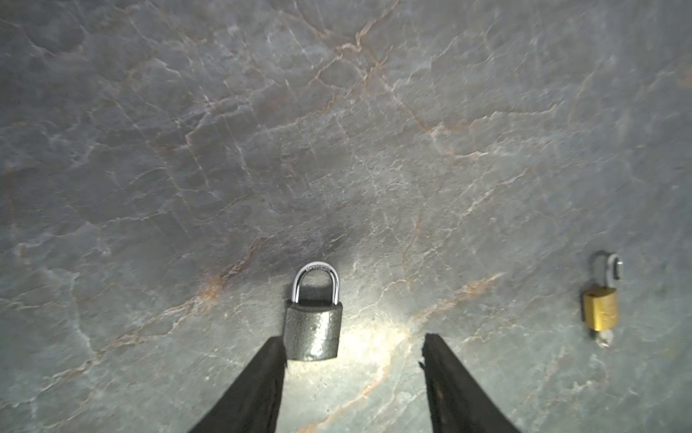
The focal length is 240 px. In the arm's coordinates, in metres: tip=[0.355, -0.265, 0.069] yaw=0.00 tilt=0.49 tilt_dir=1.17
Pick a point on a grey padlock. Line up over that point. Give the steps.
Grey padlock: at (314, 329)
Where the gripper would land: (332, 309)
Offset right in the image ≈ -0.010 m
Offset up in the image ≈ -0.008 m
Image right, in the arm's axes = (cos(yaw), sin(yaw)) = (cos(0.00), sin(0.00)) = (1.000, 0.000)
Image up, in the arm's axes = (-sin(yaw), cos(yaw)) = (0.000, 1.000)
Move = offset right * image right + offset up * image up = -0.010 * (1.000, 0.000) + (-0.008) * (0.000, 1.000) = (-0.010, -0.008) m
Goal = tip + move = (0.355, -0.265) + (-0.010, -0.008) = (0.345, -0.273) m
Distance to move = sqrt((-0.010)^2 + (-0.008)^2) = 0.013 m
Lined up before the move (within 0.02 m)? 0.013 < 0.02, so yes
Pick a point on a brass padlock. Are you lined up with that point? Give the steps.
Brass padlock: at (600, 311)
Where the gripper would land: (332, 309)
Offset right in the image ≈ 0.197 m
Offset up in the image ≈ -0.018 m
Image right, in the arm's axes = (cos(yaw), sin(yaw)) = (cos(0.00), sin(0.00)) = (1.000, 0.000)
Image up, in the arm's axes = (-sin(yaw), cos(yaw)) = (0.000, 1.000)
Move = offset right * image right + offset up * image up = 0.197 * (1.000, 0.000) + (-0.018) * (0.000, 1.000) = (0.197, -0.018) m
Goal = tip + move = (0.355, -0.265) + (0.197, -0.018) = (0.552, -0.283) m
Distance to move = sqrt(0.197^2 + (-0.018)^2) = 0.198 m
Lined up (within 0.02 m)? 0.198 >= 0.02, so no
